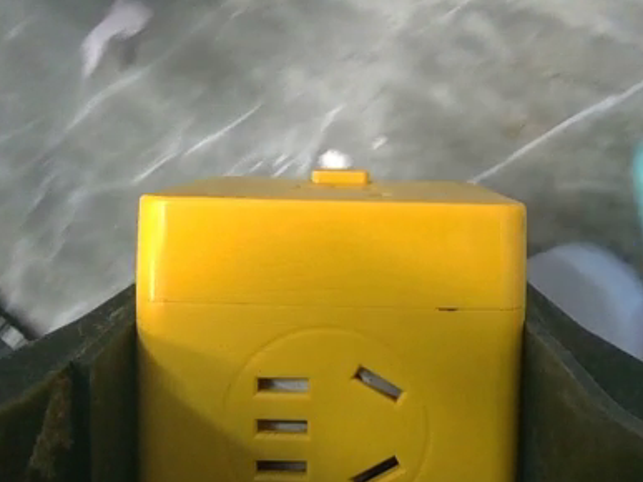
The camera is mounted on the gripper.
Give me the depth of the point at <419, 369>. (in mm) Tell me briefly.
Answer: Looks like 106 mm.
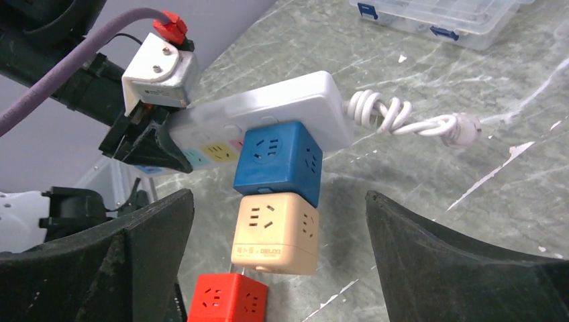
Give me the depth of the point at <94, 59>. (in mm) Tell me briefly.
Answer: Looks like 263 mm.
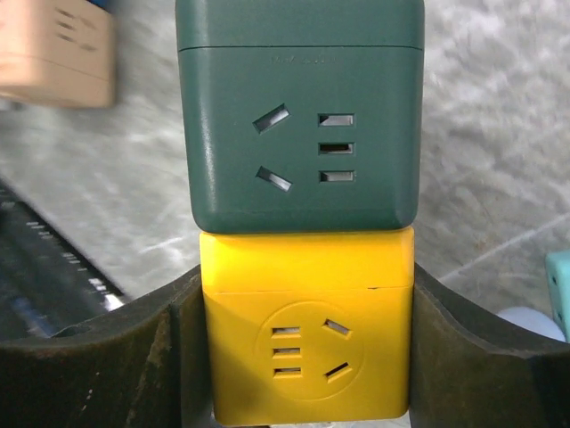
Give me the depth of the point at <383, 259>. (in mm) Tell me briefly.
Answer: Looks like 98 mm.
